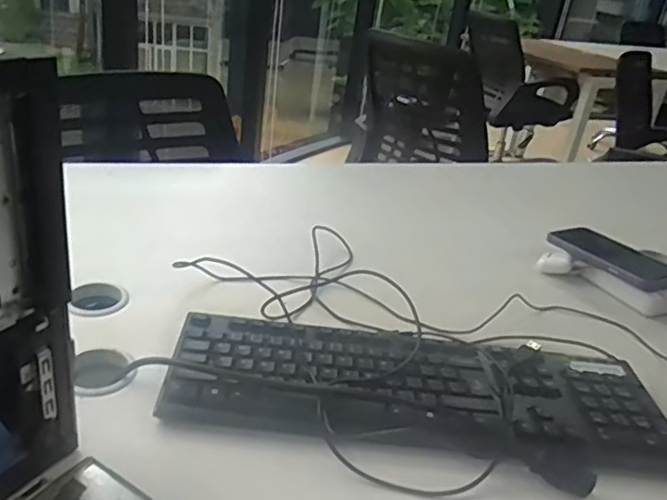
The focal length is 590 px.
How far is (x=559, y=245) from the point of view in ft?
2.767

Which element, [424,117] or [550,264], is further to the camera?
[424,117]

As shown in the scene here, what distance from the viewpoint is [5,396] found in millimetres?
390

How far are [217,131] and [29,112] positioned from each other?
89.5 centimetres

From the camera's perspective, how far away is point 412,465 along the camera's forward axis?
47.2 cm

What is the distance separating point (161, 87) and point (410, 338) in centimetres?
84.4

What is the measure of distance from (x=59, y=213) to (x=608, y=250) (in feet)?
2.282

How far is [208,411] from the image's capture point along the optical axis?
479 mm

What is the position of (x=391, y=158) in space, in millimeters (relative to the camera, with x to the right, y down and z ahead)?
(180, -287, 1866)

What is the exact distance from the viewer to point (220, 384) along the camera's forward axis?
0.498m

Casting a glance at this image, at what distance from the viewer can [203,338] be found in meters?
0.550

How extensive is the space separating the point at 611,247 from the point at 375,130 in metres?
1.133

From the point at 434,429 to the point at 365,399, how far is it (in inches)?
2.36

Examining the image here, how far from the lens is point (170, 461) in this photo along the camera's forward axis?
17.40 inches

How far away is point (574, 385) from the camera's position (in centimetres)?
56.7

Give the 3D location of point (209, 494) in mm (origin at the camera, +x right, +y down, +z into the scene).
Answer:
(-89, 176, 420)

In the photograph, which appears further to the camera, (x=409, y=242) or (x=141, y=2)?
(x=141, y=2)

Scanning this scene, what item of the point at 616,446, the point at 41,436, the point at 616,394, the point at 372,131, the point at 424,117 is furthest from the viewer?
the point at 372,131

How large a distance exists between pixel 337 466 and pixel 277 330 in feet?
0.503

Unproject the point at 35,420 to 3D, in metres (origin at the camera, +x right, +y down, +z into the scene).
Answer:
(-0.210, 0.120, 0.403)

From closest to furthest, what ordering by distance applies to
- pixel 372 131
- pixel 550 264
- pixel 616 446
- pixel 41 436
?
pixel 41 436 < pixel 616 446 < pixel 550 264 < pixel 372 131

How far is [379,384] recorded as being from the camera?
52.7 cm

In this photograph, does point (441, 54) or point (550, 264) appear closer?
point (550, 264)
